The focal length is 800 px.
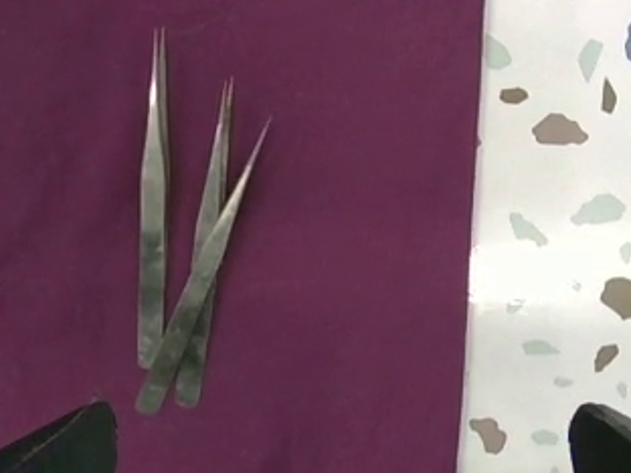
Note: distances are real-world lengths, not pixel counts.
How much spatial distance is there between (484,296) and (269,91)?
116 millimetres

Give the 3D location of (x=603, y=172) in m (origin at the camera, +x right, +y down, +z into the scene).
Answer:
(0.112, -0.025, 0.308)

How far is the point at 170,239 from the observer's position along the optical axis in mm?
314

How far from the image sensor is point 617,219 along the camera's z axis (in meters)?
0.311

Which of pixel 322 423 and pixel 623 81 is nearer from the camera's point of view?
pixel 623 81

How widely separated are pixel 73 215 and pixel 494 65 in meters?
0.170

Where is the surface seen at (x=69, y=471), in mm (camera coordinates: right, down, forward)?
(-39, 37, 123)

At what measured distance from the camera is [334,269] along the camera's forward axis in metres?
0.316

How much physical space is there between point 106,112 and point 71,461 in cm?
20.4

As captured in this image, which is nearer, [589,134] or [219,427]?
[589,134]

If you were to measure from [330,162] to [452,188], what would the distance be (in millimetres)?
48

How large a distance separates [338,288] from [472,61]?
0.326ft

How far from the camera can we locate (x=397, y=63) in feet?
0.989

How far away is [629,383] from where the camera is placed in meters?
0.324

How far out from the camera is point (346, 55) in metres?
0.301

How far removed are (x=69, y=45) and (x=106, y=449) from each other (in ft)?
0.659

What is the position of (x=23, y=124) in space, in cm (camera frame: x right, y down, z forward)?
(-11.0, -4.1, 30.9)

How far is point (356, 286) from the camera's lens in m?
0.317

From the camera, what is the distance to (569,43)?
29.9cm

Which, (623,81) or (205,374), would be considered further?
(205,374)

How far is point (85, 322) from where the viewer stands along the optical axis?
12.64 inches
